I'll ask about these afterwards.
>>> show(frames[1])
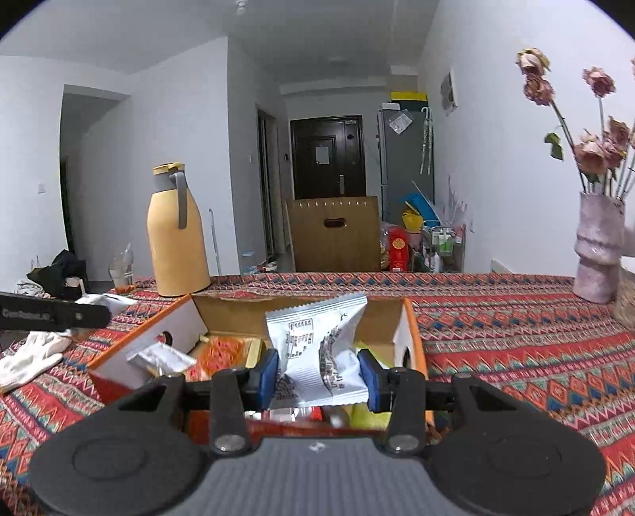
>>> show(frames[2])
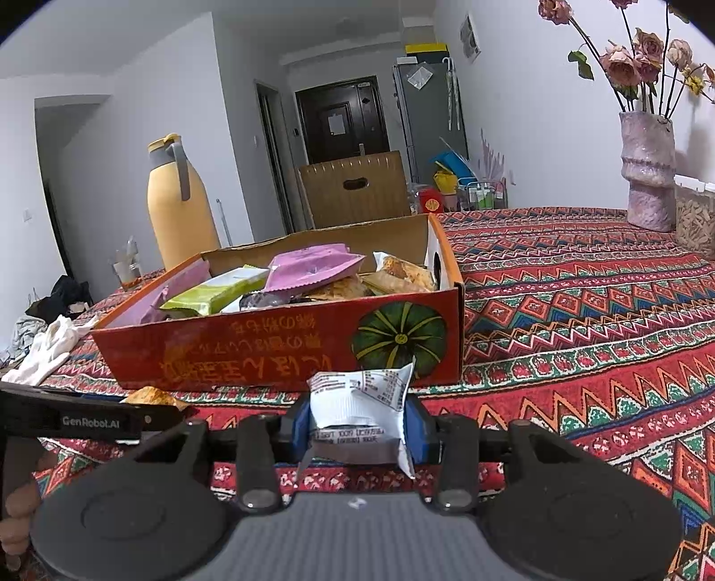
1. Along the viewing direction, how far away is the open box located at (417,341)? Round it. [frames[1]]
1 foot.
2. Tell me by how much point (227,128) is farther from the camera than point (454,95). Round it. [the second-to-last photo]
3 feet.
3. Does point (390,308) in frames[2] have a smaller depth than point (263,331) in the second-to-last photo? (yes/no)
Yes.
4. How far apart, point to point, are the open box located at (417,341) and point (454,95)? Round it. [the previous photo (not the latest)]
7 feet.
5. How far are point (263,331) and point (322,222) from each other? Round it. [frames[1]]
3 feet.
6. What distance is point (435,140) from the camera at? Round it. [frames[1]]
8 feet.
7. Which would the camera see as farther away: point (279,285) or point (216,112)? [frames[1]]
Point (216,112).
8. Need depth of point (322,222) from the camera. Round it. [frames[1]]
4 feet.
